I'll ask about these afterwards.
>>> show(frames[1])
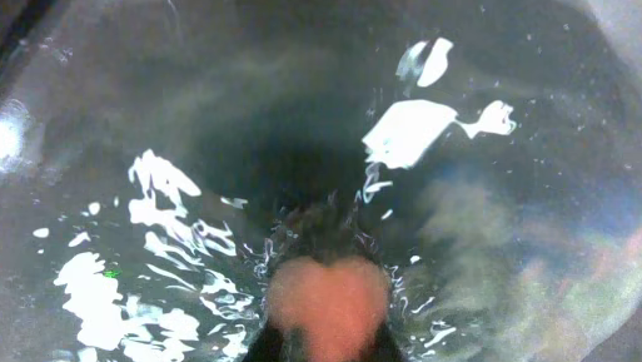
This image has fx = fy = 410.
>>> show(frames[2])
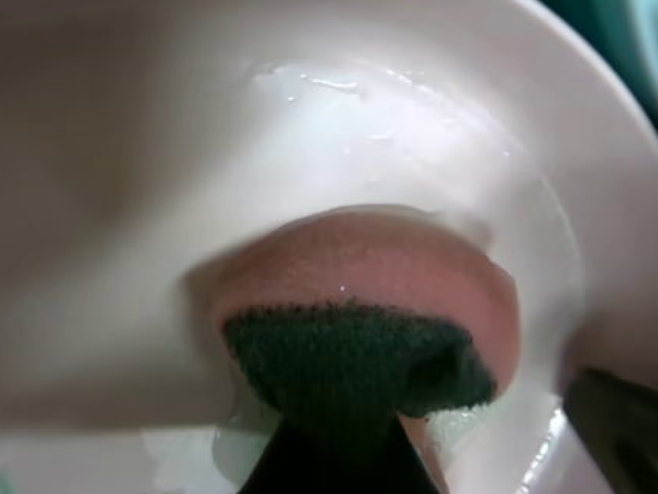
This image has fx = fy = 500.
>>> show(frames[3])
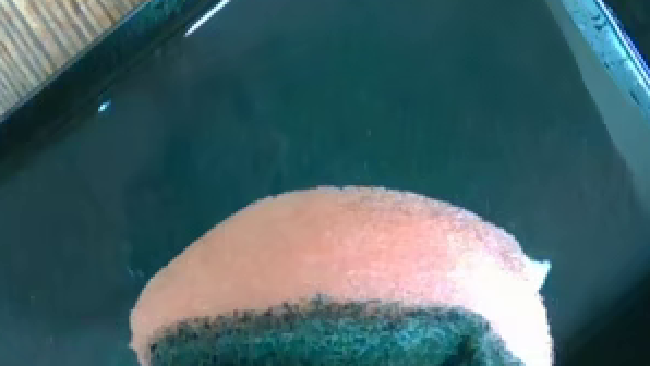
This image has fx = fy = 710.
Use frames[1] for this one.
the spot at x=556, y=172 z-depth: 83 millimeters
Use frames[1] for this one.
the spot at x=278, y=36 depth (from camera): 75 millimeters
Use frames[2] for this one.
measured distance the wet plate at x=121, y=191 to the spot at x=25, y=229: 15 millimeters
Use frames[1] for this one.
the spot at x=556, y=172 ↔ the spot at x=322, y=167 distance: 48 millimeters
